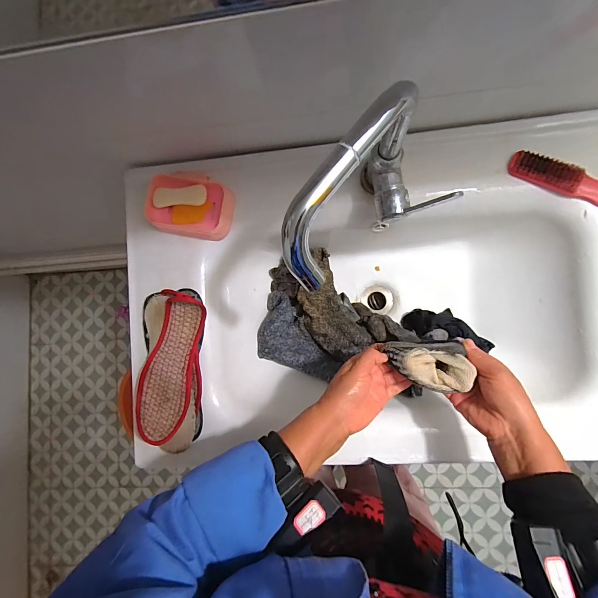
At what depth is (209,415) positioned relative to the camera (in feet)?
1.564

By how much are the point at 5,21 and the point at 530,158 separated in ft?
7.248

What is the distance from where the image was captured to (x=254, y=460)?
300 millimetres

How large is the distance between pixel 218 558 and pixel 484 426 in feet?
0.951

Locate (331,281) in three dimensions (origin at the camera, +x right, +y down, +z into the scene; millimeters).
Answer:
(60, -33, 582)

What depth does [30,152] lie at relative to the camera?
1.307 meters

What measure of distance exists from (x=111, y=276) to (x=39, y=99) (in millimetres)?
1335

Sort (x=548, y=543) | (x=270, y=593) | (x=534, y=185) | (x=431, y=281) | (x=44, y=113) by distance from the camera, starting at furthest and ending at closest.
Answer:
(x=44, y=113), (x=431, y=281), (x=534, y=185), (x=548, y=543), (x=270, y=593)

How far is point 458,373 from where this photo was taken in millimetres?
363

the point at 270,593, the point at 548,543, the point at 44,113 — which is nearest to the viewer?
the point at 270,593

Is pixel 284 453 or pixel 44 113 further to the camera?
pixel 44 113

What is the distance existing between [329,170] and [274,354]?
14.25 inches

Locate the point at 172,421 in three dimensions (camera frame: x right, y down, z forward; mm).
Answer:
(-184, 178, 457)

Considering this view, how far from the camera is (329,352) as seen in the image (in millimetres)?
556

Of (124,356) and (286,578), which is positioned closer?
(286,578)

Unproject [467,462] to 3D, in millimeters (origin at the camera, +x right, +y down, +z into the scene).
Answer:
(227, 220, 425)

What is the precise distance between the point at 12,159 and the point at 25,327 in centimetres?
67.8

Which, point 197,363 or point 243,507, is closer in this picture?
point 243,507

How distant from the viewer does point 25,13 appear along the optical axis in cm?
151.0

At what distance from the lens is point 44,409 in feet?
4.307

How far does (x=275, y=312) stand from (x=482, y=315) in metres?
0.362

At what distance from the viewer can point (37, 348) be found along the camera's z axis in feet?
4.402

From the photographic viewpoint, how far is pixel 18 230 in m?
1.309
